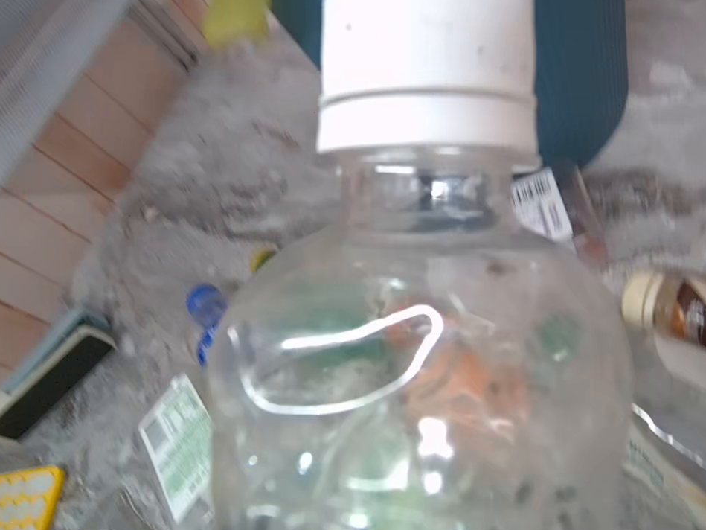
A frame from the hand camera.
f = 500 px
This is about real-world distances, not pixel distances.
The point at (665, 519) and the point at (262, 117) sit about 56.4 centimetres from each other.
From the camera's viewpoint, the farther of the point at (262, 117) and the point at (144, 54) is the point at (144, 54).
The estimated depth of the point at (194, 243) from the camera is 58.4 centimetres.
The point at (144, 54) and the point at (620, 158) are 77.3 centimetres apart.
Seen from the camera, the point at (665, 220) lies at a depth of 29.9 centimetres.
